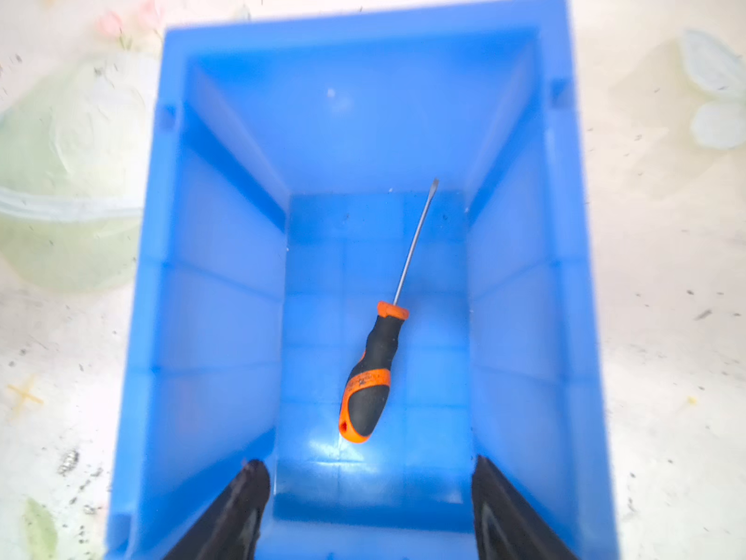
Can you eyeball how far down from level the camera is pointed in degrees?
78°.
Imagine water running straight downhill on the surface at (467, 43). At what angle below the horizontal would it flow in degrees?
82°.
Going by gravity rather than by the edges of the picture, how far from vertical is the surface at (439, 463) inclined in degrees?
88°.
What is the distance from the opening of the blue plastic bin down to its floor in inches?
4.3 in.
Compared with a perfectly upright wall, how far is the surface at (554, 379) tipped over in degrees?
6°.
